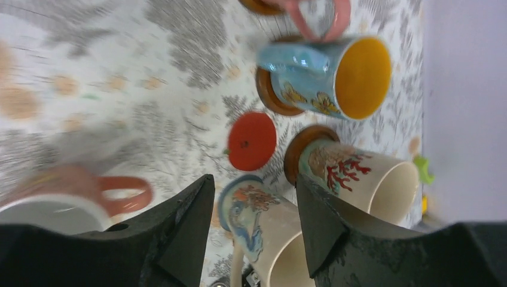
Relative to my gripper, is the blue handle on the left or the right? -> right
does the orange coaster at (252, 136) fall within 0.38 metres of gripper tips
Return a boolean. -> true
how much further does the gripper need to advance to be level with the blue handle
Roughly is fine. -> 0.15 metres
